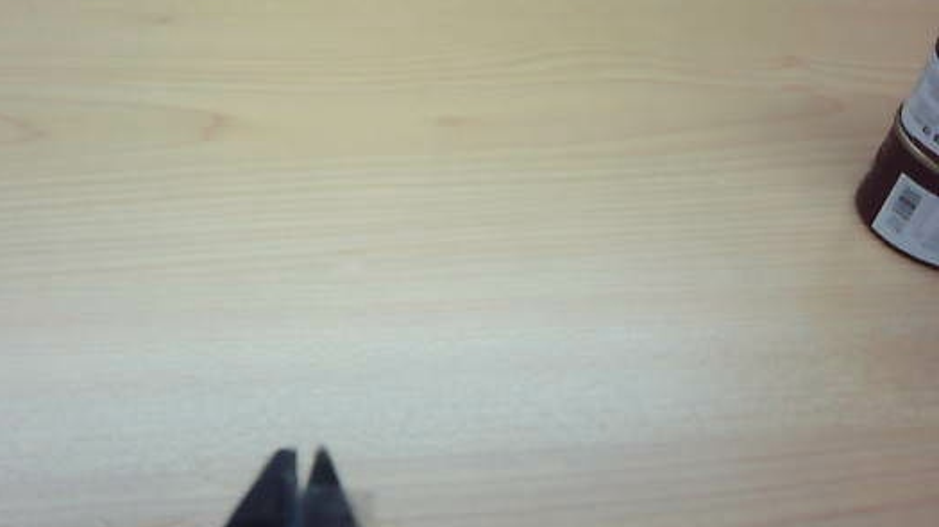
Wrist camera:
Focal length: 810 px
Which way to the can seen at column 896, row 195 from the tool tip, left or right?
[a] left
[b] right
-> [b]
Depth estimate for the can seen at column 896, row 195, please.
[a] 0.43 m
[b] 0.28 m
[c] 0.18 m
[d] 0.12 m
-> [b]
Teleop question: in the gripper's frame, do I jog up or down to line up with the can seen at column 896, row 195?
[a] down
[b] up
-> [a]
